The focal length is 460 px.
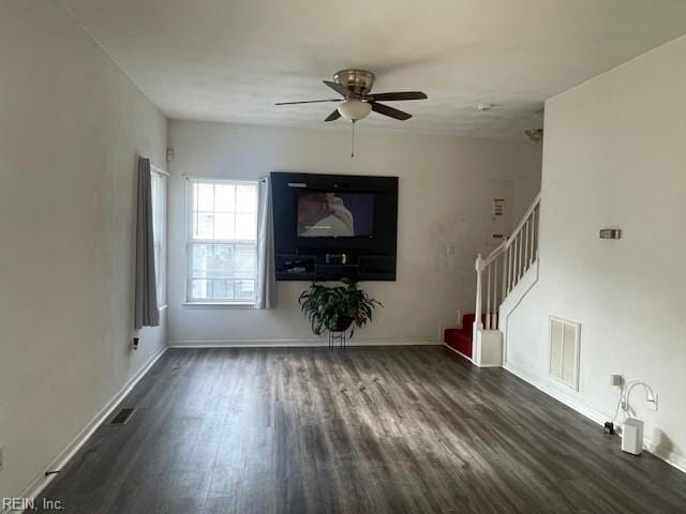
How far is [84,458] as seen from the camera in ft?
9.32

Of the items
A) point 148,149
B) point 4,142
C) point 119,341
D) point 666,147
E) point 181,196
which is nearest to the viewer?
point 4,142

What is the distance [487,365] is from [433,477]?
2.64m

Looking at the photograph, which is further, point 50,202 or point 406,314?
point 406,314

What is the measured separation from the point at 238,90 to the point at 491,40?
229 centimetres

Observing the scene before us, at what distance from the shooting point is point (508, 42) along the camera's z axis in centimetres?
309

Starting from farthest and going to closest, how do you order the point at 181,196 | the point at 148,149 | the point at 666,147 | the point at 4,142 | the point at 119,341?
the point at 181,196
the point at 148,149
the point at 119,341
the point at 666,147
the point at 4,142

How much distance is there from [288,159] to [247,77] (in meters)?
1.97

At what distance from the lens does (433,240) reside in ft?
20.3

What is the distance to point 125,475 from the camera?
266cm

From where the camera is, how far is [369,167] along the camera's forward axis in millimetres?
6027

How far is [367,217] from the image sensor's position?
598 centimetres

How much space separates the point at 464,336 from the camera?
564 cm

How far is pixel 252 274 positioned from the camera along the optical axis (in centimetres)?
589

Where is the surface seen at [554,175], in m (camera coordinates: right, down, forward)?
(1.98, -0.77, 4.29)

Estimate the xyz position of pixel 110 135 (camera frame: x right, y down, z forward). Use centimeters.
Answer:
(-178, -93, 353)

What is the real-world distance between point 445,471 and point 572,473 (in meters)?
0.78

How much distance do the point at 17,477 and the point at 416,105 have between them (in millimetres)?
4284

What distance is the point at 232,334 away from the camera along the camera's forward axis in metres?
5.83

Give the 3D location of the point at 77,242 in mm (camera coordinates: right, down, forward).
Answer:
(-1700, -93, 2943)

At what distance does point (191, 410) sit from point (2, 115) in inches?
97.7

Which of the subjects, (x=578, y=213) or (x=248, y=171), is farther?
(x=248, y=171)

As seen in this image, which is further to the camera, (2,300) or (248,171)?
(248,171)
